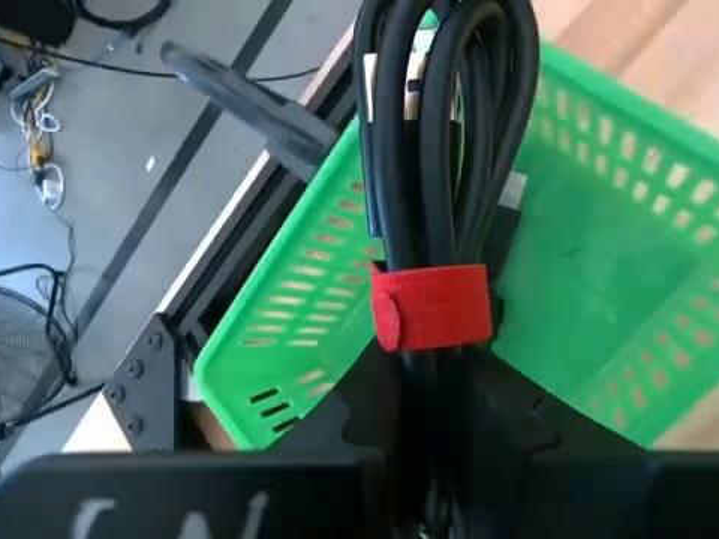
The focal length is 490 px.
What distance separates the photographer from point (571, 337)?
0.159 m

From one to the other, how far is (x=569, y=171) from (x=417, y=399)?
11.1 cm

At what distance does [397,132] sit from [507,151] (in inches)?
0.94

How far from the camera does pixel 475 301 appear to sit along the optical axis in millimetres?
83

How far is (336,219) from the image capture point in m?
0.161

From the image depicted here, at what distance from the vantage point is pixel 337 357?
7.98 inches

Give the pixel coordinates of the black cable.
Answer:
[445, 150]

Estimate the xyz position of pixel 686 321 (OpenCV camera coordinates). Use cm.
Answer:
(9.4, 1.5, 13.4)

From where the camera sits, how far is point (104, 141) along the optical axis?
5.676 feet

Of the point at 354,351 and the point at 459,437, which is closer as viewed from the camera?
the point at 459,437

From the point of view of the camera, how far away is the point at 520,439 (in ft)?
0.199

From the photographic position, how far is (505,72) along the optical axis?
0.301 feet

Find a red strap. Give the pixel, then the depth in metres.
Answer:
(433,309), 0.081 metres

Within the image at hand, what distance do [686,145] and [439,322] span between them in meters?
0.070

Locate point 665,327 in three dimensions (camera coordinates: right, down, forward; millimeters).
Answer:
(93, 17, 142)

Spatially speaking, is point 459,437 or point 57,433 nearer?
point 459,437

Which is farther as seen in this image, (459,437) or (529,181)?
(529,181)

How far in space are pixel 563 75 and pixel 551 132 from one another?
0.040m

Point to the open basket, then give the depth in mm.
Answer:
(647, 285), 148 mm

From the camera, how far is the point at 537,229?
167 millimetres
